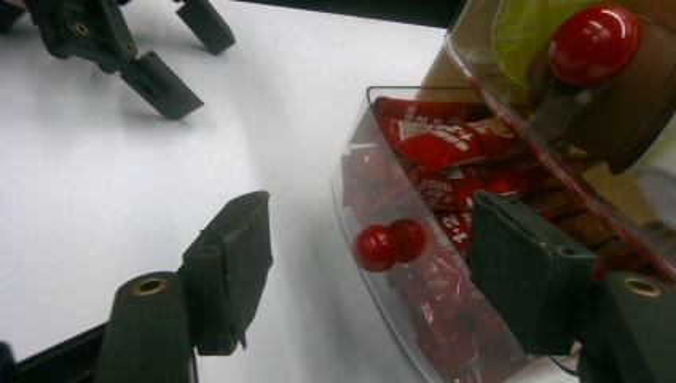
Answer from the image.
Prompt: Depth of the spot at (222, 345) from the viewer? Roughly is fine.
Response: 70 mm

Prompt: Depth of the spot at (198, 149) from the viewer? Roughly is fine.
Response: 207 mm

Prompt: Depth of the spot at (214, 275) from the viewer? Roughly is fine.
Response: 67 mm

